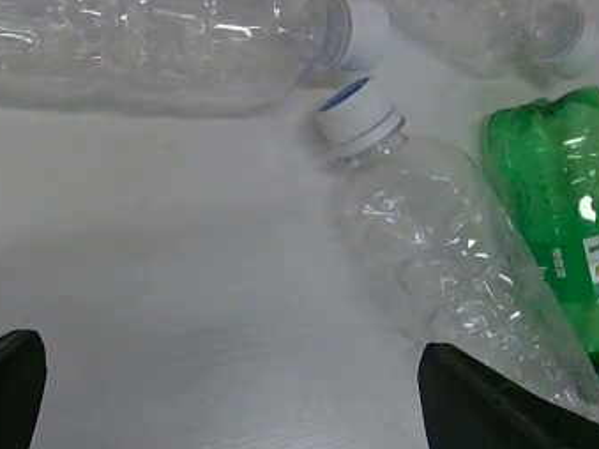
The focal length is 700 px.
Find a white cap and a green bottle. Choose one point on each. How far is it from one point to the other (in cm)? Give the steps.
White cap: pixel (359, 115), depth ≈ 27.5 cm
Green bottle: pixel (557, 177), depth ≈ 32.9 cm
Offset in the image plane ≈ 10.4 cm
Depth offset = 32.9 - 27.5 = 5.4 cm
Total distance = √(offset in the image plane² + depth offset²) = √(10.4² + 5.4²) = 11.7 cm
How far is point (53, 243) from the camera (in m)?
0.26
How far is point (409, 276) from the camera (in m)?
0.34
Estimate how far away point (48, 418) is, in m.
0.26
